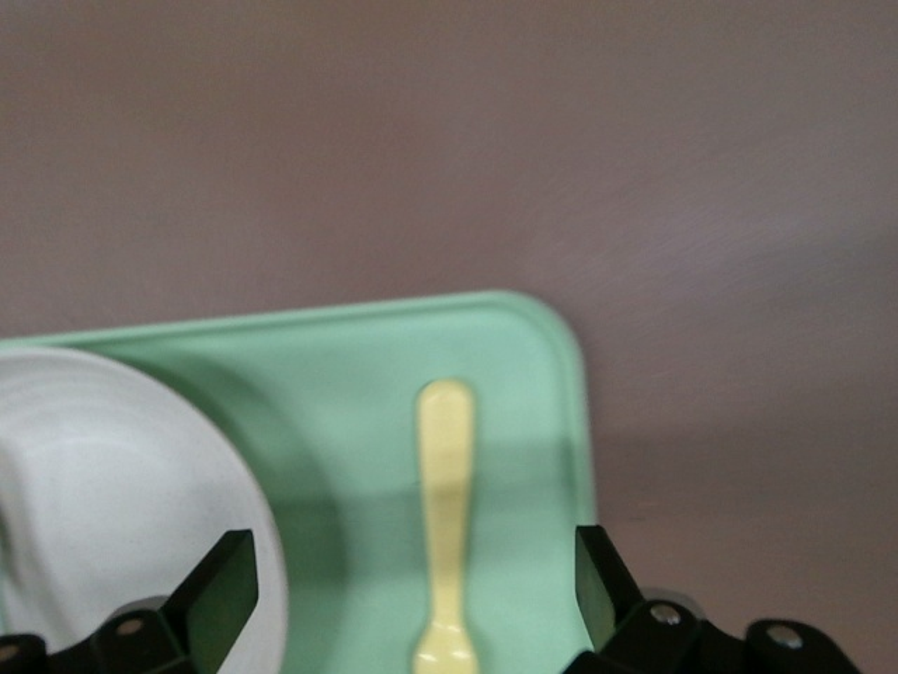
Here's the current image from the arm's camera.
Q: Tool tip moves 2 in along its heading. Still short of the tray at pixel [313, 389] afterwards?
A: Yes.
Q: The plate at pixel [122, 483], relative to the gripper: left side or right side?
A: Left.
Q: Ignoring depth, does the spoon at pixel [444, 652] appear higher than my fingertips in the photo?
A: No.
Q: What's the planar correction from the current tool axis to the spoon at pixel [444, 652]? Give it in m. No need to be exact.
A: Right: 0.01 m and down: 0.08 m.
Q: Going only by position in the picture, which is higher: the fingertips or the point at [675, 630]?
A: The fingertips.
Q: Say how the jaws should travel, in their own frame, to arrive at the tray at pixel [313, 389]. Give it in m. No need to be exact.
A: Left: 0.05 m, up: 0.03 m and forward: 0.07 m.
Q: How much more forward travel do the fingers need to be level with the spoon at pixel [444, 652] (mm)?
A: ~56 mm.
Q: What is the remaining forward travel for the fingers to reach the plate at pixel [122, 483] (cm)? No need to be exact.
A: ~7 cm.
